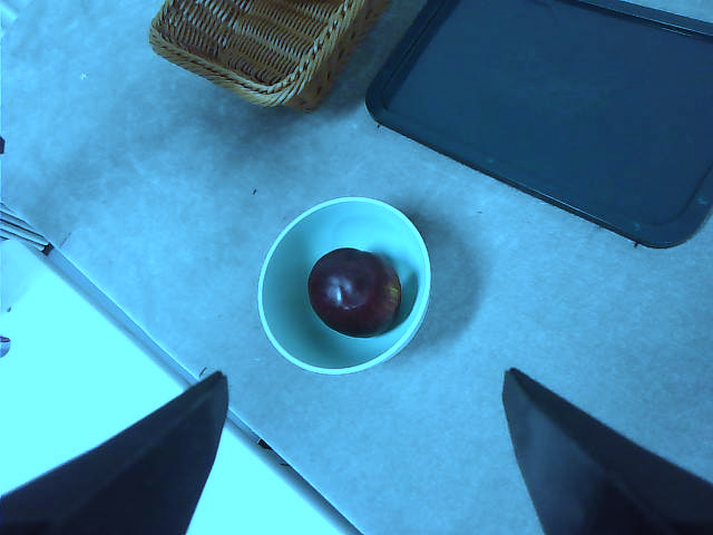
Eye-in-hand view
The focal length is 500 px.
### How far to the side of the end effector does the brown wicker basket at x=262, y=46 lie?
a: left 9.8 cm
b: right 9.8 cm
a

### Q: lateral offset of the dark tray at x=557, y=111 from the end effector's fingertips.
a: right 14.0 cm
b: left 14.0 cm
a

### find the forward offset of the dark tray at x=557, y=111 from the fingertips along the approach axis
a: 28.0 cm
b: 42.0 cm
a

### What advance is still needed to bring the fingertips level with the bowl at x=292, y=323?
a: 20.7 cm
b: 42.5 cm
a

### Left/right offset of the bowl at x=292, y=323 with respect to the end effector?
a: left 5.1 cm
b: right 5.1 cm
a

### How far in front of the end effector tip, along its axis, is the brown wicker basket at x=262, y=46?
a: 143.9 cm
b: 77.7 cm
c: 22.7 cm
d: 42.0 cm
d

